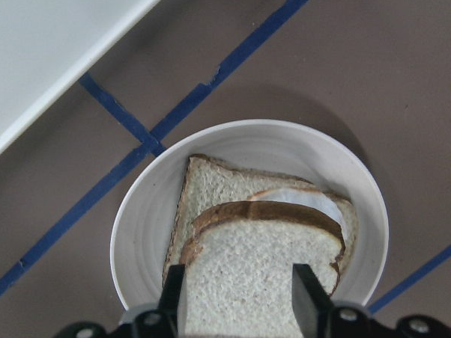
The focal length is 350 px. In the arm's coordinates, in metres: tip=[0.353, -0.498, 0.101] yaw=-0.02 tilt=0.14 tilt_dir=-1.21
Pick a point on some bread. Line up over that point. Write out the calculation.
Bread: pixel (243, 247)
Going straight down, the gripper lands at: (224, 216)
Offset right in the picture ≈ 0.013 m
Offset up in the picture ≈ -0.025 m
Picture right, in the arm's axes = (cos(yaw), sin(yaw)) = (cos(-0.02), sin(-0.02)) = (1.000, -0.020)
Picture up, in the arm's axes = (-sin(yaw), cos(yaw)) = (0.020, 1.000)
Move = offset right × picture right + offset up × picture up = 0.013 × (1.000, -0.020) + (-0.025) × (0.020, 1.000) = (0.012, -0.025) m
Target = tip + move = (0.353, -0.498) + (0.012, -0.025) = (0.365, -0.523) m
Distance to move = √(0.012² + (-0.025)²) = 0.028 m
Lined up already (within 0.02 m)? 0.028 ≥ 0.02, so no
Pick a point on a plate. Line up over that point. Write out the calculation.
Plate: pixel (272, 145)
Going straight down, the gripper lands at: (224, 216)
Offset right in the picture ≈ 0.036 m
Offset up in the picture ≈ 0.045 m
Picture right, in the arm's axes = (cos(yaw), sin(yaw)) = (cos(-0.02), sin(-0.02)) = (1.000, -0.020)
Picture up, in the arm's axes = (-sin(yaw), cos(yaw)) = (0.020, 1.000)
Move = offset right × picture right + offset up × picture up = 0.036 × (1.000, -0.020) + 0.045 × (0.020, 1.000) = (0.037, 0.044) m
Target = tip + move = (0.353, -0.498) + (0.037, 0.044) = (0.390, -0.454) m
Distance to move = √(0.037² + 0.044²) = 0.057 m
Lined up already (within 0.02 m)? 0.057 ≥ 0.02, so no
